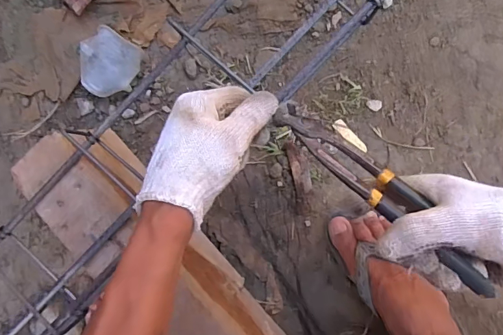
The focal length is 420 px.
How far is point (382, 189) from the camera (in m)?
0.344
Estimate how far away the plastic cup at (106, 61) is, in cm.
60.6
